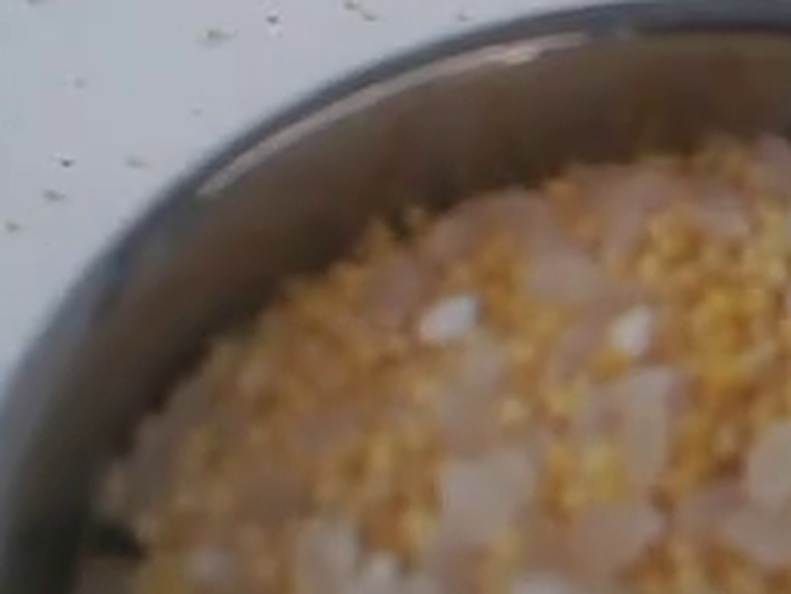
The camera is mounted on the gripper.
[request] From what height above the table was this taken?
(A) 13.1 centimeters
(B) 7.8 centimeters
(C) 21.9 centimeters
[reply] A
